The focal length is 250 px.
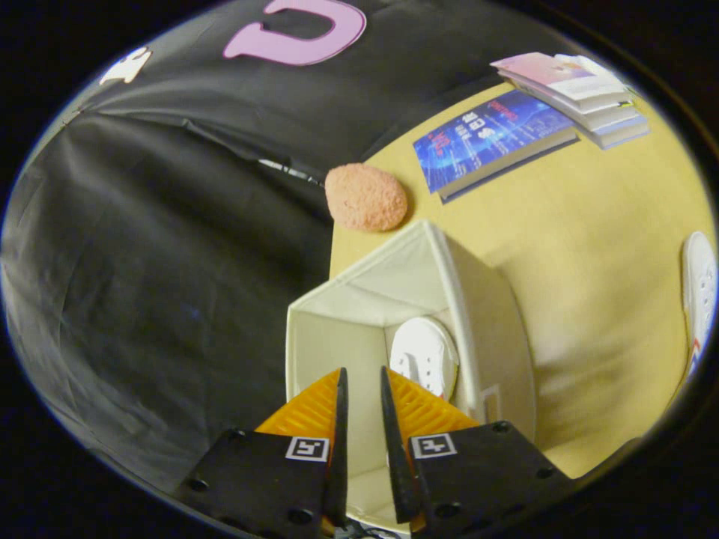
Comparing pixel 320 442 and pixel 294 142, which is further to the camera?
pixel 294 142

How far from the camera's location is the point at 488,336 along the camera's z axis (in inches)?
5.14

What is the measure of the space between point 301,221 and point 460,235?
522 millimetres

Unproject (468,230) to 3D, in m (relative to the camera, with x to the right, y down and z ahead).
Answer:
(0.158, -0.067, 0.329)

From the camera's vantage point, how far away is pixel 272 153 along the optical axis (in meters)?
0.70

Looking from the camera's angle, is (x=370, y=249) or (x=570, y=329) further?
(x=370, y=249)

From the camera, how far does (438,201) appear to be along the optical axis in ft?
1.29

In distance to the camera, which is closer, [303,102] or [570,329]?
[570,329]

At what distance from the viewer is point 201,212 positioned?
1.777 feet

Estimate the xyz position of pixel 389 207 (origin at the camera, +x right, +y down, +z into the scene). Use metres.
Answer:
(0.049, -0.118, 0.395)

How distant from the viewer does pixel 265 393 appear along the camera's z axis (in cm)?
48.5

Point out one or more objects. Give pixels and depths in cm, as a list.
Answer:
- orange sponge (365, 196): 40.3 cm
- storage box (494, 329): 14.4 cm

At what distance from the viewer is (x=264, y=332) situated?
55.1 centimetres

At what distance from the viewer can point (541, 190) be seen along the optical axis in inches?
9.71

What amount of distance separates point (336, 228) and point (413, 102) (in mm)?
501

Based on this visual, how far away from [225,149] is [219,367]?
72.5cm

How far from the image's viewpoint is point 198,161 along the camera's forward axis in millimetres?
549

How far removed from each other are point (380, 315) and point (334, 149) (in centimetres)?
66.5
